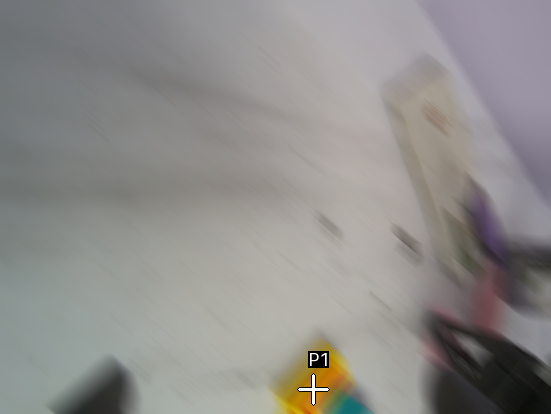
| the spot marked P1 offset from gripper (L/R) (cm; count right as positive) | 2.6 |
